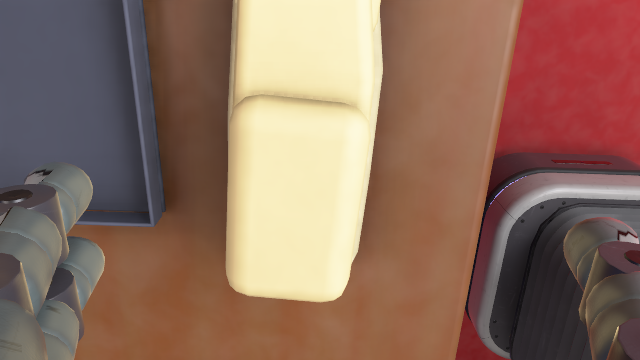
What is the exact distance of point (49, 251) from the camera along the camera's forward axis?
0.291 ft

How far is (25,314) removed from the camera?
67mm

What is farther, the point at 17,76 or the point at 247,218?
the point at 17,76

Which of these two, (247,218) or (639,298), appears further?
(247,218)

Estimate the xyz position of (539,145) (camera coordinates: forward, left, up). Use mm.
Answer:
(1153, -569, 89)

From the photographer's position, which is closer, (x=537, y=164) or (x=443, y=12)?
(x=443, y=12)

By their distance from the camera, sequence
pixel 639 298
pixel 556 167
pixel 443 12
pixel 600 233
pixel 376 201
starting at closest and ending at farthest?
1. pixel 639 298
2. pixel 600 233
3. pixel 443 12
4. pixel 376 201
5. pixel 556 167

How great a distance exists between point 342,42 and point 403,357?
28.6cm

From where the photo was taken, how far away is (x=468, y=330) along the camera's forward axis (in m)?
1.382

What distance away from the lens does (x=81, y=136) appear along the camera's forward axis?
31.5 cm

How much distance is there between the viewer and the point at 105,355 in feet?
1.299

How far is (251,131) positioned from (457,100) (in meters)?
0.152

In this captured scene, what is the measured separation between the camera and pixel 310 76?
0.242 meters

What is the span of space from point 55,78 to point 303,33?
0.597ft

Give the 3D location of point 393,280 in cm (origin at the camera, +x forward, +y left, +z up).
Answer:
(36.3, -6.0, -8.2)

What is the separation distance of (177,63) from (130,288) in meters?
0.192

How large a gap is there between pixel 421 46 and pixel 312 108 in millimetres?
104

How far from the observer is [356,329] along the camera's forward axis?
15.06 inches

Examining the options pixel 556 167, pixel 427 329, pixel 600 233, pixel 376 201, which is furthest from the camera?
pixel 556 167

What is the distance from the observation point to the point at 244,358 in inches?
15.58

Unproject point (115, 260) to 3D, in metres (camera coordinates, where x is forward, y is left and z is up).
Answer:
(0.358, 0.165, -0.065)

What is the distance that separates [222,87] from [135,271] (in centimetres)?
17.1

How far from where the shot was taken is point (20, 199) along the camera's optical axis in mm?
96
